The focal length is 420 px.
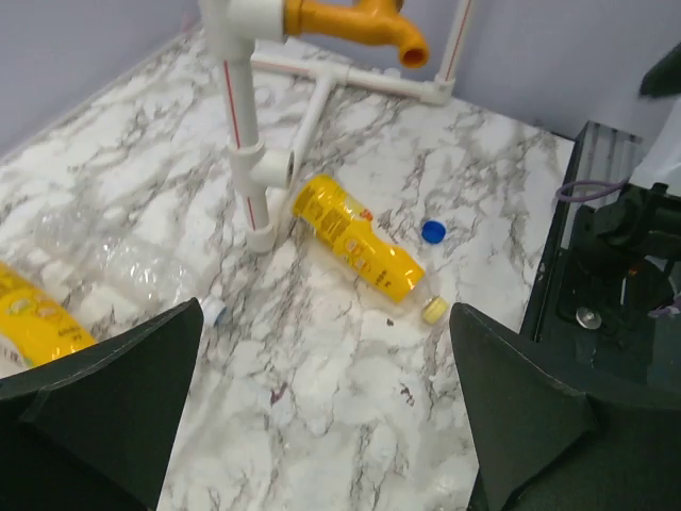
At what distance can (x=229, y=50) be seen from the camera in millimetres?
286

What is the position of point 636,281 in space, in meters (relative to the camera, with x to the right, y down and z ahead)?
(0.381, 0.027, 0.537)

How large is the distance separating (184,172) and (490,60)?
0.54 m

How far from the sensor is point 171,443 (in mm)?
123

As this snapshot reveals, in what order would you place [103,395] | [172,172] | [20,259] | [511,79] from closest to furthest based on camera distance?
[103,395], [20,259], [172,172], [511,79]

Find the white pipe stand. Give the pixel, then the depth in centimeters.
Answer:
[248,160], 37.7 centimeters

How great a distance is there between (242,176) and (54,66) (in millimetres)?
433

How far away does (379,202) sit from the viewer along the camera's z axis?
581 millimetres

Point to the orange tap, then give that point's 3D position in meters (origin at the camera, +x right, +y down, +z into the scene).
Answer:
[363,16], at (0.013, -0.159, 0.269)

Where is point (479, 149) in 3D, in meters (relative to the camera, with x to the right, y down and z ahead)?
(0.215, -0.176, 0.661)

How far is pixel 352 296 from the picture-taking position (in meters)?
0.50

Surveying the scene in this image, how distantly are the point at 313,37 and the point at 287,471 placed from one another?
29.49 inches

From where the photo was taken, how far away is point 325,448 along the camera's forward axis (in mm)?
402

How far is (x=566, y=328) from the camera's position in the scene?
0.49 meters

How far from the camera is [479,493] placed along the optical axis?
392 mm

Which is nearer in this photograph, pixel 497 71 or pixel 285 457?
pixel 285 457

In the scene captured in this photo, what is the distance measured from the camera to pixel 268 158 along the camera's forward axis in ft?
1.26

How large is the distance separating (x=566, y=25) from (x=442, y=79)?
19.3cm

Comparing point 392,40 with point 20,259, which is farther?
point 20,259
